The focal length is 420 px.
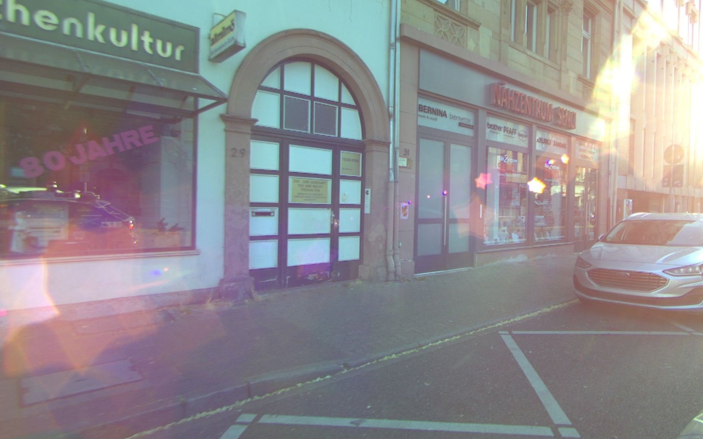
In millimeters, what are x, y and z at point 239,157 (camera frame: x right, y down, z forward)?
(-1578, -841, 6011)

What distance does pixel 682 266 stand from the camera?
5.51 meters

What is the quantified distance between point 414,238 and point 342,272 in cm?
166

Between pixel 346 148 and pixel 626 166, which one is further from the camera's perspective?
pixel 626 166

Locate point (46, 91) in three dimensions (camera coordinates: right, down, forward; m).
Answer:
(-3.28, -1.32, 4.65)

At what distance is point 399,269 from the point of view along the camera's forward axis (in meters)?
7.84

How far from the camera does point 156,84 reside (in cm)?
444

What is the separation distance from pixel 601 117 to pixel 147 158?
1335 cm

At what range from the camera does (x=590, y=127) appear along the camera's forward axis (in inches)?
513

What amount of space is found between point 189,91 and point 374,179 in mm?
3743

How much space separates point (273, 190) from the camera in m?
6.65

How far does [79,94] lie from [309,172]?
10.7ft

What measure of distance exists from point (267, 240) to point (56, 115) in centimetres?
462

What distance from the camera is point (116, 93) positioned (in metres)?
5.57

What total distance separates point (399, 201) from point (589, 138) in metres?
8.79

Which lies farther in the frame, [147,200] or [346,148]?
[346,148]

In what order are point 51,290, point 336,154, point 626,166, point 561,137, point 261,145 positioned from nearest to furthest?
1. point 51,290
2. point 261,145
3. point 336,154
4. point 561,137
5. point 626,166

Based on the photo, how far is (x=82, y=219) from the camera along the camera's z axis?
9665mm

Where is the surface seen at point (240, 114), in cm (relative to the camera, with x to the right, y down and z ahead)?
(-153, -140, 591)

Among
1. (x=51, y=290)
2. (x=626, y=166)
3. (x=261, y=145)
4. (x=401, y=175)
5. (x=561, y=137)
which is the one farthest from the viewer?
(x=626, y=166)

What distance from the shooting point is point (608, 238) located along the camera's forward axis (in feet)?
23.2

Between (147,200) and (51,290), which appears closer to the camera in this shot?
(51,290)

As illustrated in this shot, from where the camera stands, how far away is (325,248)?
23.9 ft
